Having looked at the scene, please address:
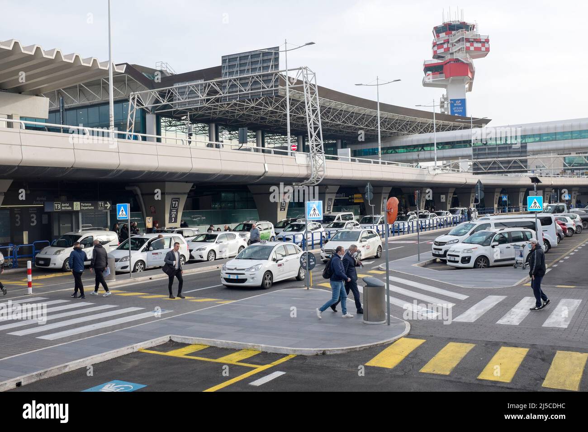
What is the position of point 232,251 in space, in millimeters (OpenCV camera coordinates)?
(-3306, 1915, 29031)

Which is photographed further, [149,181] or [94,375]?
[149,181]

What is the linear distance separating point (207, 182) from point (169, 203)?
5758mm

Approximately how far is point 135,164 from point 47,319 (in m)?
15.9

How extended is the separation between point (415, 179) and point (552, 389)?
52561 mm

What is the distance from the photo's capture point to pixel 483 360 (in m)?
9.79

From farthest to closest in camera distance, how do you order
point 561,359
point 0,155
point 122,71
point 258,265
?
point 122,71 → point 0,155 → point 258,265 → point 561,359

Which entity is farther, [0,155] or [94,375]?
[0,155]

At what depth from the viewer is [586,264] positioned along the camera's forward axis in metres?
24.1

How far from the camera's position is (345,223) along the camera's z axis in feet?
121

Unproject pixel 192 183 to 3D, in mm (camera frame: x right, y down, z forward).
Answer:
(-7219, -2321, 38094)

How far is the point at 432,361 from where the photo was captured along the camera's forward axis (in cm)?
985

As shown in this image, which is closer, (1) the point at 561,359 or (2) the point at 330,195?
(1) the point at 561,359

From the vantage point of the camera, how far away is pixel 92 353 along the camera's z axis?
10508 millimetres

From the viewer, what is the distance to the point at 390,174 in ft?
179

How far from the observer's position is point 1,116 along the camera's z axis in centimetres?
2955

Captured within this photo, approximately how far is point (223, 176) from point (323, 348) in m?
26.6

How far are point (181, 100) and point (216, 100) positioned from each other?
487 centimetres

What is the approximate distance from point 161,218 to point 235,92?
12.4m

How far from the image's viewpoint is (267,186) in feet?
151

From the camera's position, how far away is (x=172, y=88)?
48.3 meters

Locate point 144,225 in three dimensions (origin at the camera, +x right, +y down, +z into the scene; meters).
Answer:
(-10.49, 0.65, 37.78)
